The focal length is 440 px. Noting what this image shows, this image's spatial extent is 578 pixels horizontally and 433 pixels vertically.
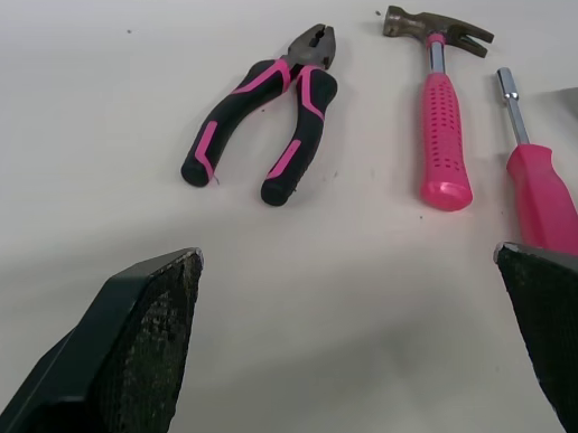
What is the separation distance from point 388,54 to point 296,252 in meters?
0.169

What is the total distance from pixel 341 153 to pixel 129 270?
0.479ft

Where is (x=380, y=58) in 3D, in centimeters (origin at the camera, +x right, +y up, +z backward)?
(5.7, 9.9, -27.4)

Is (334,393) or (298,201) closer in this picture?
(334,393)

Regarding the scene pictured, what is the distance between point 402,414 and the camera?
0.134 m

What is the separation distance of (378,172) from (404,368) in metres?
0.094

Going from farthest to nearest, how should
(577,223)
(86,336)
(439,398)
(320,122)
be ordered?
1. (320,122)
2. (577,223)
3. (439,398)
4. (86,336)

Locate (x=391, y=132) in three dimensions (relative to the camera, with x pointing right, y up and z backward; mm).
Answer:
(53, 43, -224)

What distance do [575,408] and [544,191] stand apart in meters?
0.138

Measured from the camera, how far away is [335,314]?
15.5 cm

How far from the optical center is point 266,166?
0.203 meters

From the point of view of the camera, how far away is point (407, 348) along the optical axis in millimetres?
147

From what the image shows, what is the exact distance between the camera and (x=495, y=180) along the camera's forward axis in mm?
205

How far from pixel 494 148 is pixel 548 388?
16.5 centimetres

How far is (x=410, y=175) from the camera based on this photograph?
0.672 feet

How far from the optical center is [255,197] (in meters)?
0.191

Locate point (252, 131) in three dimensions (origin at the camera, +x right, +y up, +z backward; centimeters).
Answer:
(-1.7, 4.2, -21.8)

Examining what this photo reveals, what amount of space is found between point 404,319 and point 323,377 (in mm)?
36

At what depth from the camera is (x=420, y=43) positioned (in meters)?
0.290

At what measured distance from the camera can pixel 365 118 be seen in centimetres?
23.2

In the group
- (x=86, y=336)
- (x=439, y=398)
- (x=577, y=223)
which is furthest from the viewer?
(x=577, y=223)

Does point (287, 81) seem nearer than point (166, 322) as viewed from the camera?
No
